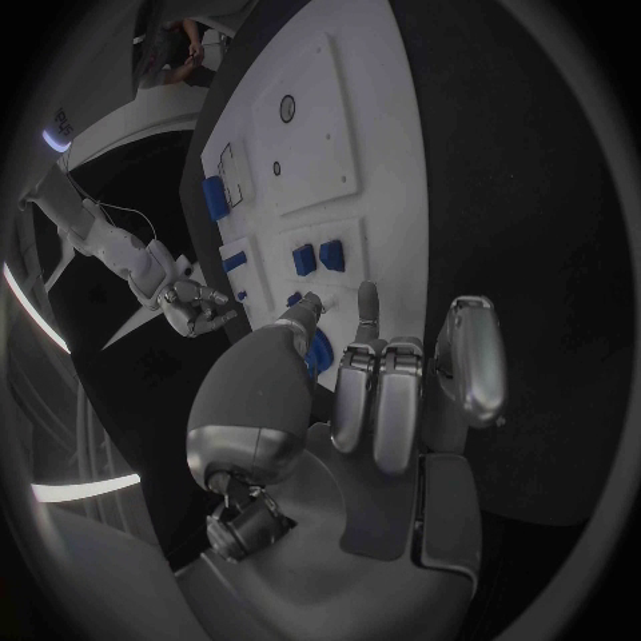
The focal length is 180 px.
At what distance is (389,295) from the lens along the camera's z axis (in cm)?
15.3

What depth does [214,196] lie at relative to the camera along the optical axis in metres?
0.24

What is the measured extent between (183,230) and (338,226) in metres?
1.44

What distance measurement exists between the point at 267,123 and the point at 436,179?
0.542 ft

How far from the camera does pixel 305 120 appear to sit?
118mm

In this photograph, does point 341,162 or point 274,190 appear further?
point 274,190

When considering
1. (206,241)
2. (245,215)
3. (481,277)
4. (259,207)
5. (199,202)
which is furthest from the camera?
(206,241)

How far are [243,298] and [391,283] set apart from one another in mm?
278

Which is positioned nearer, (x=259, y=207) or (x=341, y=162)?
(x=341, y=162)

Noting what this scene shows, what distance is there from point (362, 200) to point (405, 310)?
81mm

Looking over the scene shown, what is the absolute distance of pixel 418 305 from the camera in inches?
5.39

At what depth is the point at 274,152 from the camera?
15.3cm

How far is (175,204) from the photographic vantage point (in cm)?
95.1

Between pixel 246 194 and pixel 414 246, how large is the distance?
0.21m

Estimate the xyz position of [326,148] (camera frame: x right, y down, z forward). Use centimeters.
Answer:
(0.2, -10.9, 12.0)

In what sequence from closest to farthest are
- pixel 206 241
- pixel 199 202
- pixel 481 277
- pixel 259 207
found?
pixel 481 277
pixel 259 207
pixel 199 202
pixel 206 241

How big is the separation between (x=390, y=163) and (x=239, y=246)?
25.0cm

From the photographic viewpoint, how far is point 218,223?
1.078 feet

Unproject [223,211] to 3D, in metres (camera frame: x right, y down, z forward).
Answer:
(-0.171, -0.150, 0.263)

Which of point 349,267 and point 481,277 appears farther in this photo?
point 349,267

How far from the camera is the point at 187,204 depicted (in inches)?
17.95

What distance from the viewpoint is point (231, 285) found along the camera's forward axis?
0.37 m

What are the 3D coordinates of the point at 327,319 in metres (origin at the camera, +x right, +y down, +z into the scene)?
(0.005, -0.002, 0.224)
